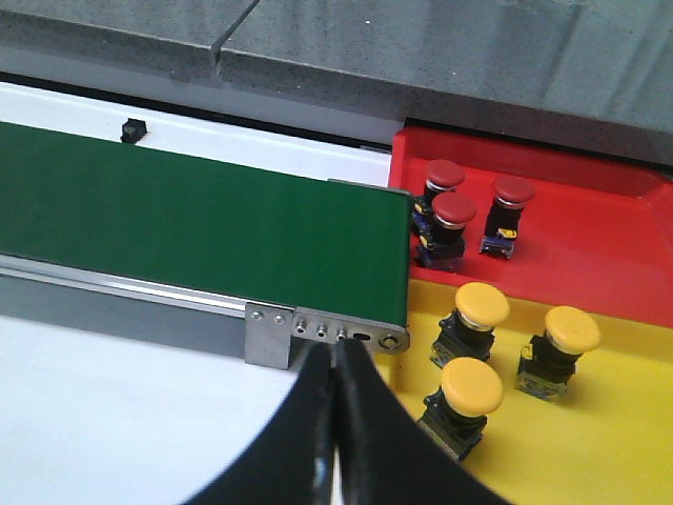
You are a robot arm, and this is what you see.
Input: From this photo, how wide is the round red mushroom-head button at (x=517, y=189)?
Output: Probably around 1.4 inches.
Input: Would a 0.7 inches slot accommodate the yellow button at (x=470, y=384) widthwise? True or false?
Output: False.
